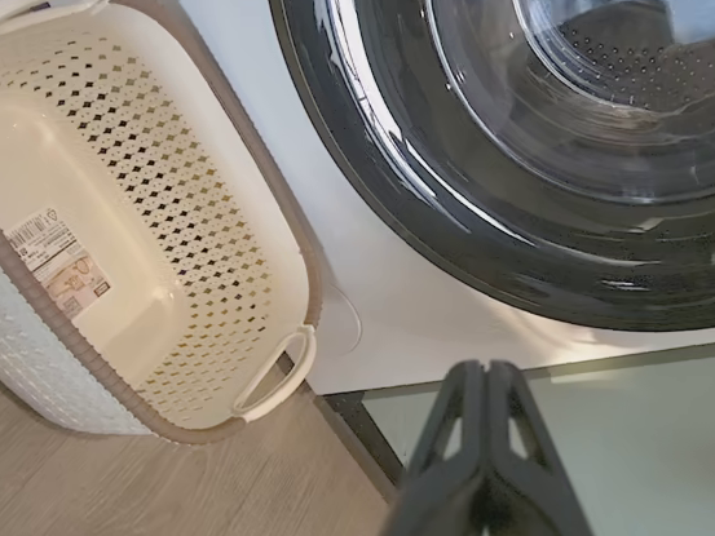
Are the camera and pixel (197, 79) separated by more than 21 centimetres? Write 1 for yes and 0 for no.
1
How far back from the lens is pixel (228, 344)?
About 57.8 centimetres from the camera.
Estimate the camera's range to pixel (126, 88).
I'd say 54.5 centimetres.
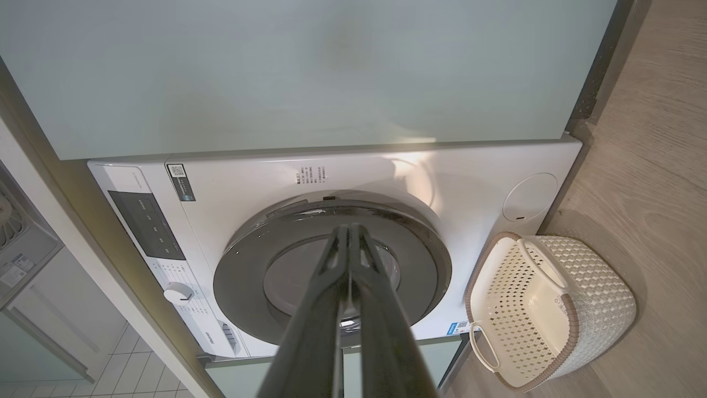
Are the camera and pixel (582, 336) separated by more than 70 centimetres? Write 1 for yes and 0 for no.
0
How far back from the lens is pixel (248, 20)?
About 30.4 centimetres from the camera.
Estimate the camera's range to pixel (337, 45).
I'd say 32.9 centimetres.
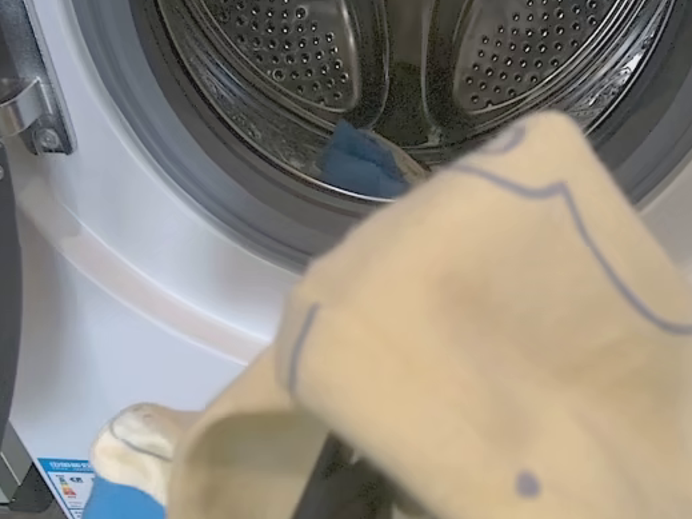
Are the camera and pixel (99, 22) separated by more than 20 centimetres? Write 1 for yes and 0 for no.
1
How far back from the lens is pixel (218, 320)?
About 43.5 centimetres from the camera.
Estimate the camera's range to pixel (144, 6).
I'd say 33.2 centimetres.
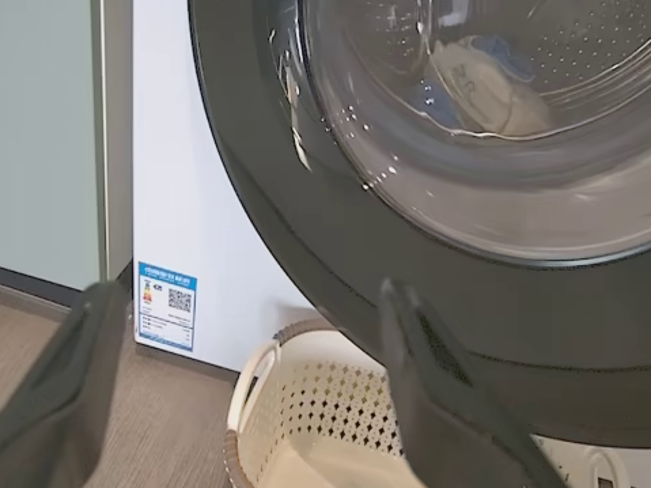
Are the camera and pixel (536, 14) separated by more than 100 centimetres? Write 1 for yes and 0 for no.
0
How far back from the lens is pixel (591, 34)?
About 47.8 centimetres from the camera.
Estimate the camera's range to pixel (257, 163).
I'd say 54.5 centimetres.
